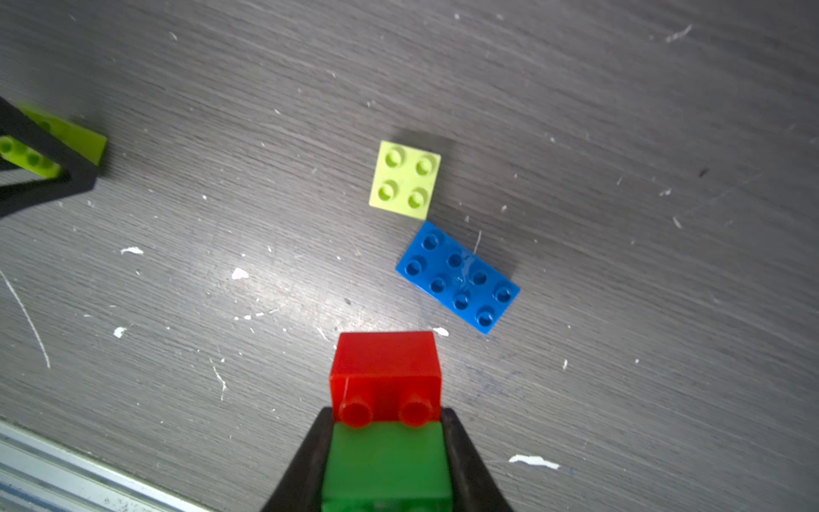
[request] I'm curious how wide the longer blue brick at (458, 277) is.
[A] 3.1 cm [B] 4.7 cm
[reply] A
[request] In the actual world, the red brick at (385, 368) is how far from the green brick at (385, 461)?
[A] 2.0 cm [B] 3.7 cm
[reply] A
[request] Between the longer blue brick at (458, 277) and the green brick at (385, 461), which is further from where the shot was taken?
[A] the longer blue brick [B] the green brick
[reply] A
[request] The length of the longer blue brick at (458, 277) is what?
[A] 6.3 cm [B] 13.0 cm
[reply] A
